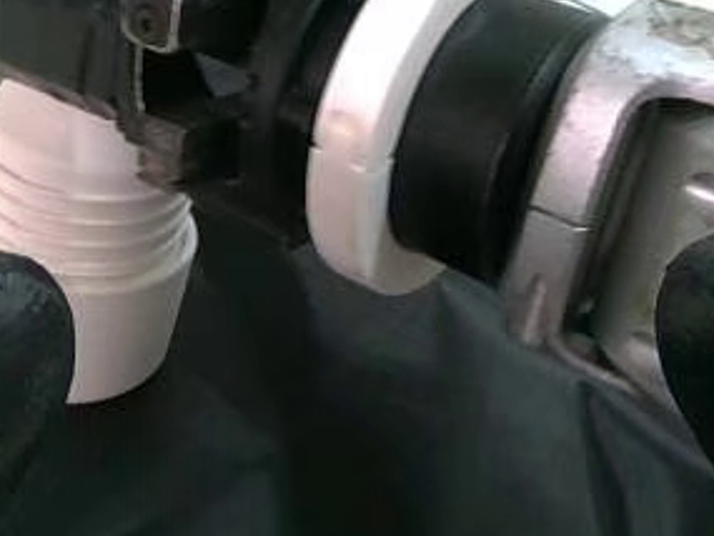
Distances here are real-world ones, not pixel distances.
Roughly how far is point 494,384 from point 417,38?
0.428 feet

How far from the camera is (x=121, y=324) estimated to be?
0.198 meters

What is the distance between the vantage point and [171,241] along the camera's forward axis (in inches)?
7.92

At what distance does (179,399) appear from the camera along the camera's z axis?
21.2cm

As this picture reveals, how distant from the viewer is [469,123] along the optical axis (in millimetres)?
133

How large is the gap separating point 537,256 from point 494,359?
12.4cm

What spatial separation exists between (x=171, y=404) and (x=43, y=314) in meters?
0.122

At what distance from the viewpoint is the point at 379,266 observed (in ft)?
0.501

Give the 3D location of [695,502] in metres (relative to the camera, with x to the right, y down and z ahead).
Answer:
(0.075, 0.052, 0.237)

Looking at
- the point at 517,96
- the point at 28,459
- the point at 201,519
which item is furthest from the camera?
the point at 201,519

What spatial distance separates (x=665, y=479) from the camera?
0.787 ft

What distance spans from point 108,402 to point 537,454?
0.095m

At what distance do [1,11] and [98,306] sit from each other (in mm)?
60

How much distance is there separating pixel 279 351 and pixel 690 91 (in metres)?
0.131

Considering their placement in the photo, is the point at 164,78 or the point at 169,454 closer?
the point at 164,78

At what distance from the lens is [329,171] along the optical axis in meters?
0.139

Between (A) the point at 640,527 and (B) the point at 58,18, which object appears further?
(A) the point at 640,527

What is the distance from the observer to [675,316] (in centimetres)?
9.8

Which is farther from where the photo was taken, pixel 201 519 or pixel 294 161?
pixel 201 519

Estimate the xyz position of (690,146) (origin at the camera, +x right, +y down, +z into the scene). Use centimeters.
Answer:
(4.2, -1.5, 13.0)

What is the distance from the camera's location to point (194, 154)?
0.480 feet

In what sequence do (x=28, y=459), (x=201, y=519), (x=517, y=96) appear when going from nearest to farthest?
(x=28, y=459) < (x=517, y=96) < (x=201, y=519)

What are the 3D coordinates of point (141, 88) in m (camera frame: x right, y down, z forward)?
(-0.032, -0.026, 0.146)
